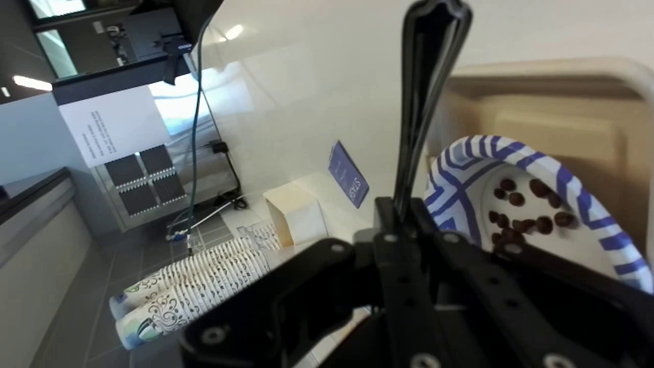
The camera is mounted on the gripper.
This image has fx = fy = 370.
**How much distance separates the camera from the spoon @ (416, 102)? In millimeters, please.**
about 126 mm

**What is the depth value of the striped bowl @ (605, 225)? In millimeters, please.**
about 146 mm

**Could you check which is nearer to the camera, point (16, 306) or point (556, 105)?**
point (556, 105)

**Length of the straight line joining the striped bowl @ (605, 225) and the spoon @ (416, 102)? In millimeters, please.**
about 92 mm

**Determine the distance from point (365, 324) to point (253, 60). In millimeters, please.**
about 645 mm

